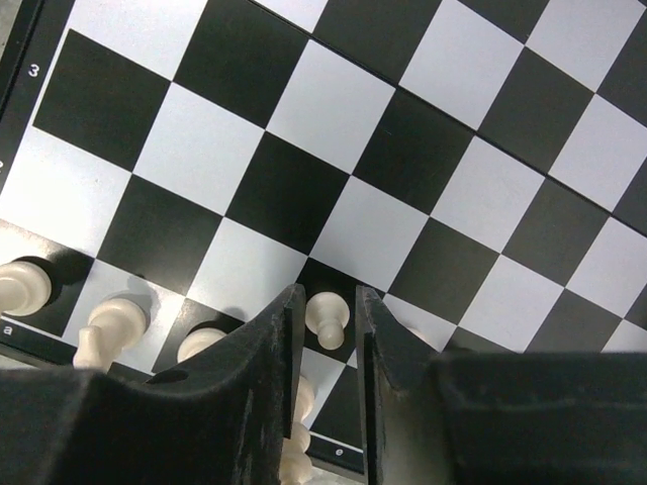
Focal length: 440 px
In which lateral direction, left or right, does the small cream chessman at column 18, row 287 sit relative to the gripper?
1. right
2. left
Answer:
2
